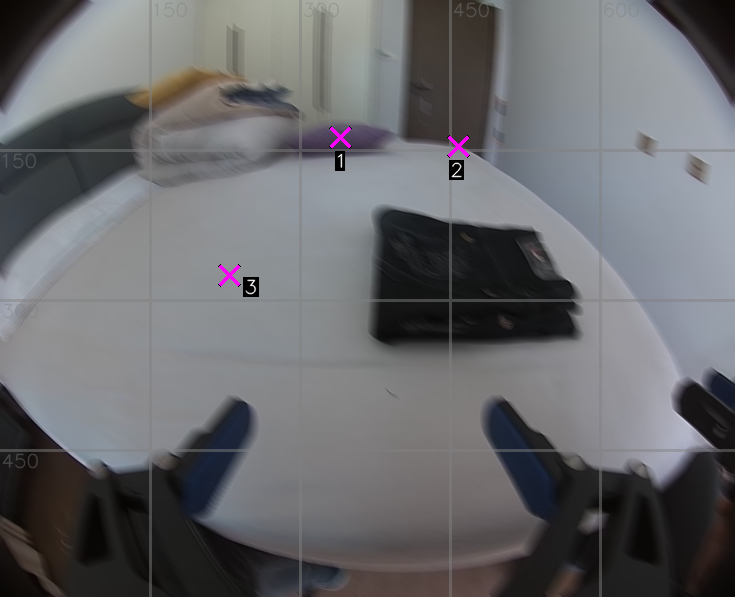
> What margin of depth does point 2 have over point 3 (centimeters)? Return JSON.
{"answer_cm": 219.9}
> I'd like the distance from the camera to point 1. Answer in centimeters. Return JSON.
{"answer_cm": 97.6}
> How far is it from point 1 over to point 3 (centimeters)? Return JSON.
{"answer_cm": 88.8}
